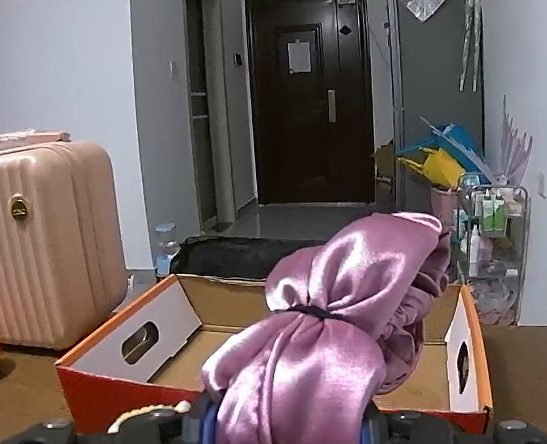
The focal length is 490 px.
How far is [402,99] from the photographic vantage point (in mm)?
2773

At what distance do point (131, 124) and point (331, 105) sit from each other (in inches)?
94.17

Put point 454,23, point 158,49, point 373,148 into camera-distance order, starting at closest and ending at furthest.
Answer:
point 454,23 → point 158,49 → point 373,148

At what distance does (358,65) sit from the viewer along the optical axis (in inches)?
175.28

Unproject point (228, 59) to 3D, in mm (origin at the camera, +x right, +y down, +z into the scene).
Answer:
(-401, -1446, 4167)

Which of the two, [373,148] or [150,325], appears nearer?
[150,325]

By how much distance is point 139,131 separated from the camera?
2.745m

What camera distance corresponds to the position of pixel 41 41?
2.690 m

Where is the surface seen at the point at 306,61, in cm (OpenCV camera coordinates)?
(31.3, -156.2, 454.6)

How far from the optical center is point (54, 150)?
1.606 feet

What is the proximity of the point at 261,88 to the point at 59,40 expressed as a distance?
7.752 feet

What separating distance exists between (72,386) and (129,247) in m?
2.662

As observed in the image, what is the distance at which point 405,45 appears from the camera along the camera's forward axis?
2.701 metres

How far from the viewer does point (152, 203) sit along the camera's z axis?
2929 millimetres

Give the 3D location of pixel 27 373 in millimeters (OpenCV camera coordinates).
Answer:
(-276, 162, 476)

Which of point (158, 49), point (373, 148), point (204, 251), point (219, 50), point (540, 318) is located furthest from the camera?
point (373, 148)

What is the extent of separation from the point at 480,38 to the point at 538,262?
61.44 inches

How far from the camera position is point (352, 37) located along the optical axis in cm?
439.3

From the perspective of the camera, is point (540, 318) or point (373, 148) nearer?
point (540, 318)

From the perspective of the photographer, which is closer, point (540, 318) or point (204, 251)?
point (204, 251)

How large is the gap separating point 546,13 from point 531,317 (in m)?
1.144

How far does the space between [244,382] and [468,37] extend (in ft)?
9.714

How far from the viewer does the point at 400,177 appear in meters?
2.874
